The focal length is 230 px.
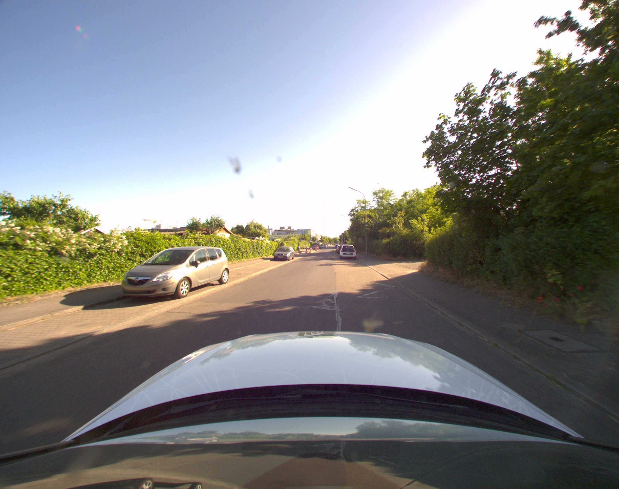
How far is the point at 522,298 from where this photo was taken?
207 inches

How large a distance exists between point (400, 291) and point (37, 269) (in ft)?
36.6

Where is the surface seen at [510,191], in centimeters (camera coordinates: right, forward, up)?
(471, 555, 122)

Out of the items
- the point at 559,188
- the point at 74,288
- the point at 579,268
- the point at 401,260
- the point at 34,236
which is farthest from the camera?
the point at 401,260

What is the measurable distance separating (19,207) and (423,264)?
22602 millimetres

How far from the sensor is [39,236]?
23.0ft

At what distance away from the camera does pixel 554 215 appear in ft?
16.3

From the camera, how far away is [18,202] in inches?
507

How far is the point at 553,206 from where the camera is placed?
15.2 feet

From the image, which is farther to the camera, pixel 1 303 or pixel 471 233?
pixel 471 233

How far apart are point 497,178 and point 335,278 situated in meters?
6.58

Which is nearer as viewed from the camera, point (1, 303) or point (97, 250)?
point (1, 303)

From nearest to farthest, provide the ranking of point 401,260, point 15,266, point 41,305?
1. point 41,305
2. point 15,266
3. point 401,260

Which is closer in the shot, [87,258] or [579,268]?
[579,268]

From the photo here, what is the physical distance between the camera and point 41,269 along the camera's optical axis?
23.0 feet

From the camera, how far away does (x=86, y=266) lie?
8.26 metres

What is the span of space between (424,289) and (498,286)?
76.6 inches

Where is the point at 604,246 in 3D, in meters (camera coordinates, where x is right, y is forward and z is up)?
(4.73, 3.76, -0.05)

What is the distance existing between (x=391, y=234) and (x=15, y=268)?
79.6 feet

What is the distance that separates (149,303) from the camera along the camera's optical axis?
19.5ft

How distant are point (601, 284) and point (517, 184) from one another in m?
2.44

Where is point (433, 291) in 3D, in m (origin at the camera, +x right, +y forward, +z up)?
(3.74, 7.23, -1.50)

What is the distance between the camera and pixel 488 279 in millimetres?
6813
